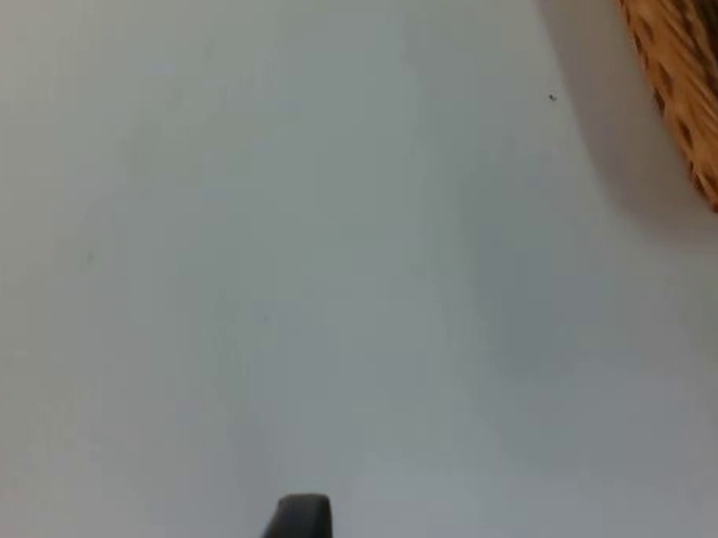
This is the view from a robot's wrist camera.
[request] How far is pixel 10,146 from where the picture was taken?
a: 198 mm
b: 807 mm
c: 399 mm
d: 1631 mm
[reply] c
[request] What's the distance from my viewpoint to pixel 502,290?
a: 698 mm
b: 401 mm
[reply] b
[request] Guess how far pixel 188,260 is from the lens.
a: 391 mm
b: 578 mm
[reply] a
